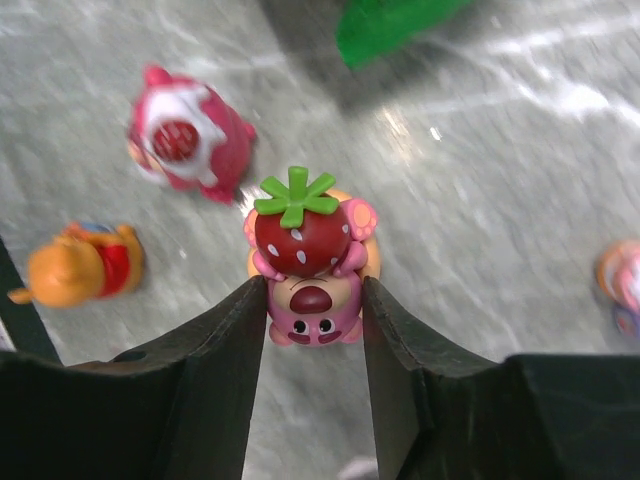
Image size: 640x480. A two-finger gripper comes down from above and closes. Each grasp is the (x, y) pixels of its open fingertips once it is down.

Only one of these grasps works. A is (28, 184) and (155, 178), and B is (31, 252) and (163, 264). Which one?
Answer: B

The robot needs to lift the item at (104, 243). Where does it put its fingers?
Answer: [[79, 194], [107, 326]]

